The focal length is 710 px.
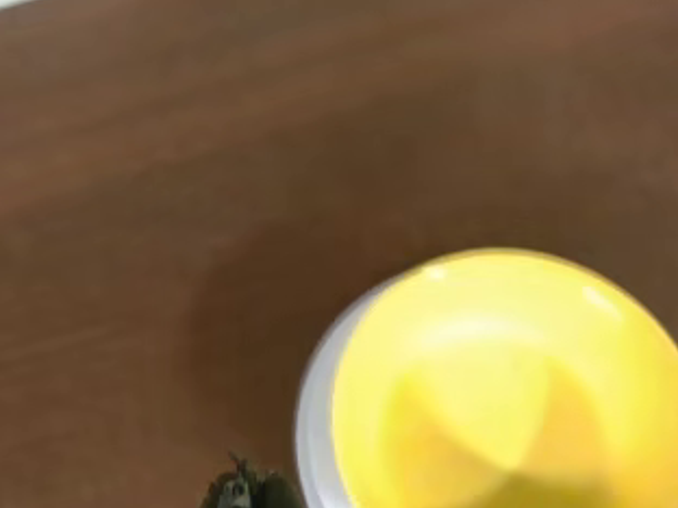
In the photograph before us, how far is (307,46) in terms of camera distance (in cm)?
41.2

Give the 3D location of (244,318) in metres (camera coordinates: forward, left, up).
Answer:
(0.343, 0.047, -0.031)

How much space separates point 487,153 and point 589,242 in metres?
0.068

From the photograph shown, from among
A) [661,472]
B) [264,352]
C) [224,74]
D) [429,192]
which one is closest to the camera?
[661,472]

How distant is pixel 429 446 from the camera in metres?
0.277

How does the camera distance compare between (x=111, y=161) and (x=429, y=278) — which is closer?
(x=429, y=278)

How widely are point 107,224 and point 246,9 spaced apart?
0.524 feet

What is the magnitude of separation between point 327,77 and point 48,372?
0.219 metres

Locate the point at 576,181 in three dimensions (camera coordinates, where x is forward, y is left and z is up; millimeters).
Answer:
(372, -119, 37)

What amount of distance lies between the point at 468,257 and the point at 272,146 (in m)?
0.161

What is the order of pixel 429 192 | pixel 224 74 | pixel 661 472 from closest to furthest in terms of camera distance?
1. pixel 661 472
2. pixel 429 192
3. pixel 224 74

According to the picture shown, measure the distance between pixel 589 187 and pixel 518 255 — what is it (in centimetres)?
13.2

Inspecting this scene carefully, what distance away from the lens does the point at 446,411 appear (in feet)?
0.924

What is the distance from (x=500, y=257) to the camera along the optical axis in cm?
25.9

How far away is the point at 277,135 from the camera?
0.387 m

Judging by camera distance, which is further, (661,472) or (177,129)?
(177,129)

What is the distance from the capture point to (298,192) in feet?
1.220

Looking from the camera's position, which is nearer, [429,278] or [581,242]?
[429,278]

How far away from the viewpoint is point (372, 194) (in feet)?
1.215

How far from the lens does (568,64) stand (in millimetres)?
403

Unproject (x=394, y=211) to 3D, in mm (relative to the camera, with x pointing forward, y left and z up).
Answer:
(366, -27, 22)

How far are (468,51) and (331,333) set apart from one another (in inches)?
7.39

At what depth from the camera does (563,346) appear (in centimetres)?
28.1
